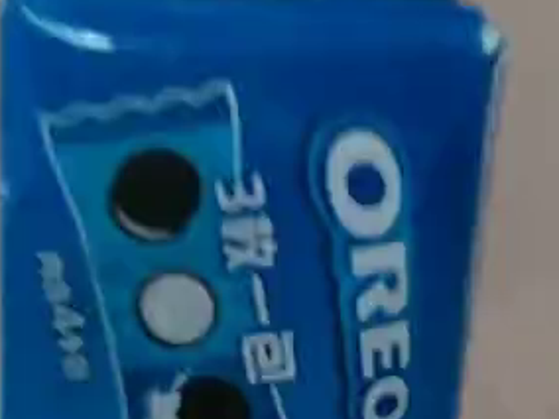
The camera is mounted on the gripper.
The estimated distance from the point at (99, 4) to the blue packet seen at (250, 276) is 32 mm.
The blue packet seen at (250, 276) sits 84 mm from the camera.
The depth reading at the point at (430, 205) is 84 mm.
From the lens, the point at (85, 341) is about 85 mm away.
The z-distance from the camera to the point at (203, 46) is 77 mm.
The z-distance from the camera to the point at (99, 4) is 77 mm.
